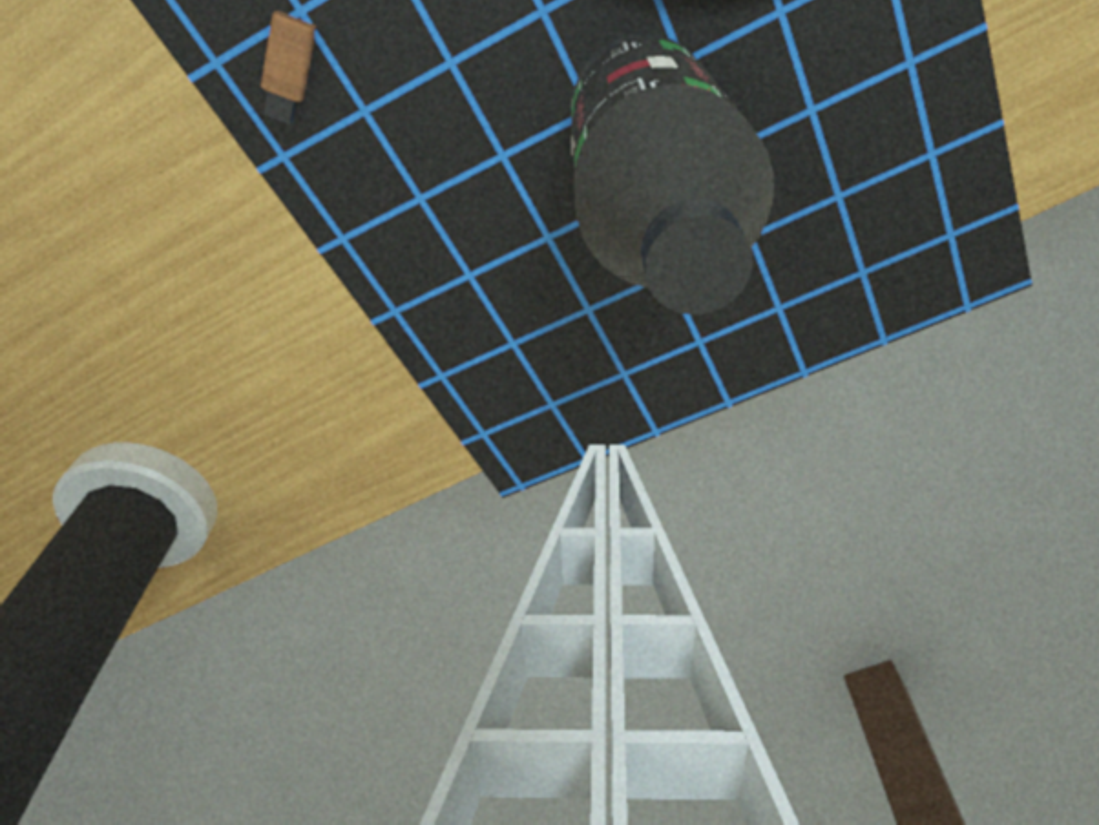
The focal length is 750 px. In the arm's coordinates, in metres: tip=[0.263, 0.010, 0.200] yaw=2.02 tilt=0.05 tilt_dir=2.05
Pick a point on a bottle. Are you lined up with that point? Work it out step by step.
Bottle: pixel (667, 174)
Spot straight below the gripper: (587, 222)
Gap right in the image ≈ 0.023 m
Gap up in the image ≈ 0.022 m
Image right, in the arm's axes = (cos(yaw), sin(yaw)) = (cos(2.02), sin(2.02)) = (-0.434, 0.901)
Image up, in the arm's axes = (-sin(yaw), cos(yaw)) = (-0.901, -0.434)
Move = gap right × image right + gap up × image up = 0.023 × (-0.434, 0.901) + 0.022 × (-0.901, -0.434) = (-0.030, 0.011) m
Goal = tip + move = (0.263, 0.010) + (-0.030, 0.011) = (0.233, 0.021) m
Distance to move = √((-0.030)² + 0.011²) = 0.032 m
Lined up (within 0.02 m)? 0.032 ≥ 0.02, so no
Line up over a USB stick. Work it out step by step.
USB stick: pixel (287, 64)
Spot straight below the gripper: (587, 222)
Gap right in the image ≈ -0.130 m
Gap up in the image ≈ 0.029 m
Image right, in the arm's axes = (cos(yaw), sin(yaw)) = (cos(2.02), sin(2.02)) = (-0.434, 0.901)
Image up, in the arm's axes = (-sin(yaw), cos(yaw)) = (-0.901, -0.434)
Move = gap right × image right + gap up × image up = -0.130 × (-0.434, 0.901) + 0.029 × (-0.901, -0.434) = (0.030, -0.130) m
Goal = tip + move = (0.263, 0.010) + (0.030, -0.130) = (0.293, -0.120) m
Distance to move = √(0.030² + (-0.130)²) = 0.133 m
Already lined up (within 0.02 m)? 0.133 ≥ 0.02, so no
